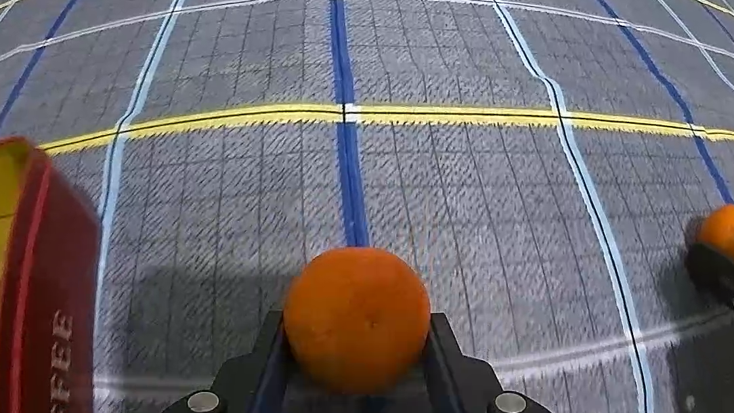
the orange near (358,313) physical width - 1.4 inches
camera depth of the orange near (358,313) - 3.7 inches
